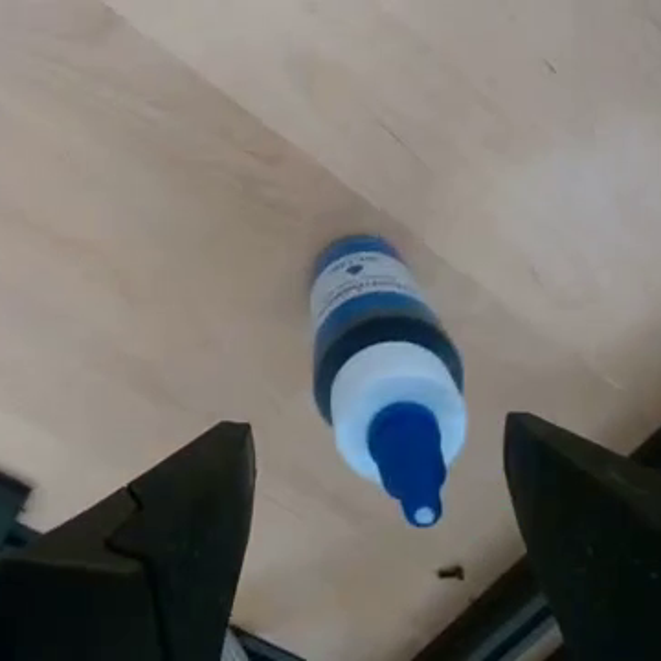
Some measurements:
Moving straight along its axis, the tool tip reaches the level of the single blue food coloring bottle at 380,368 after 0.02 meters.
